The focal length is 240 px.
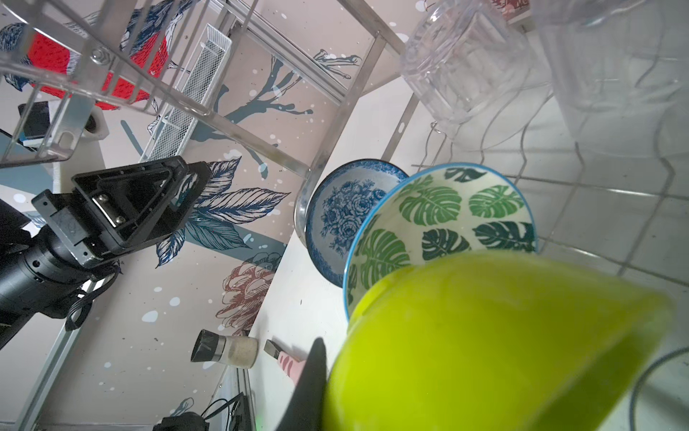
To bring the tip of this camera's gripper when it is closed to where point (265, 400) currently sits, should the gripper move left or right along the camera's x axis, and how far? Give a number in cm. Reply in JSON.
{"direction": "left", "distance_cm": 14.8}

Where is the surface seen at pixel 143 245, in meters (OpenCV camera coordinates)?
(-0.192, 0.031, 0.232)

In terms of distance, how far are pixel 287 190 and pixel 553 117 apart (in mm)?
626

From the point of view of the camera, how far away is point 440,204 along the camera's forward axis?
0.569ft

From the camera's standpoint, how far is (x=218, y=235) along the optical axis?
26.17 inches

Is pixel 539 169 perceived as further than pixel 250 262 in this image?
No

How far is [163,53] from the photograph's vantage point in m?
0.560

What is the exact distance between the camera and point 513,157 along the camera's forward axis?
0.228 meters

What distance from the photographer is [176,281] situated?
636 mm

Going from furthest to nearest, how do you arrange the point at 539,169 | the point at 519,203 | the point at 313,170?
the point at 313,170, the point at 539,169, the point at 519,203

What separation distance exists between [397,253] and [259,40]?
2.238ft

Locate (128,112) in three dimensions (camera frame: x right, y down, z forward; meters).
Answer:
(-0.490, -0.211, 0.550)

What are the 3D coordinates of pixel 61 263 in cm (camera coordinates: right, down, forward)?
(-24.8, 4.2, 21.2)

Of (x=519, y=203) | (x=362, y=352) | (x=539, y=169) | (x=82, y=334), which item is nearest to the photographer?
(x=362, y=352)

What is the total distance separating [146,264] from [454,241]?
2.362ft

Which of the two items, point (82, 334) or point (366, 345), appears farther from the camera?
point (82, 334)

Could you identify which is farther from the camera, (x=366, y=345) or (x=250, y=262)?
(x=250, y=262)

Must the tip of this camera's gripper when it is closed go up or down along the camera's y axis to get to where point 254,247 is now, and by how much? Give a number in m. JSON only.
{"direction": "down", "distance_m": 0.047}

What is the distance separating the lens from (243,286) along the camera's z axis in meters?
0.712

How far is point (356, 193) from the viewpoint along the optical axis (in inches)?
10.07

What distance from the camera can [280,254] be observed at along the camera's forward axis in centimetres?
74.7

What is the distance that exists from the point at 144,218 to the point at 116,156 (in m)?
0.493

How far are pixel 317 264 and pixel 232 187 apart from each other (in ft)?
1.729

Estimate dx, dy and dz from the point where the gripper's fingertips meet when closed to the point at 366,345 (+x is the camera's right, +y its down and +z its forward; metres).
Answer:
(0.007, -0.018, -0.032)

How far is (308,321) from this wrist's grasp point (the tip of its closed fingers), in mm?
377

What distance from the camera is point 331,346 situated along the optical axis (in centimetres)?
36.0

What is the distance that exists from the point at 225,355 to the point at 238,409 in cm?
10.4
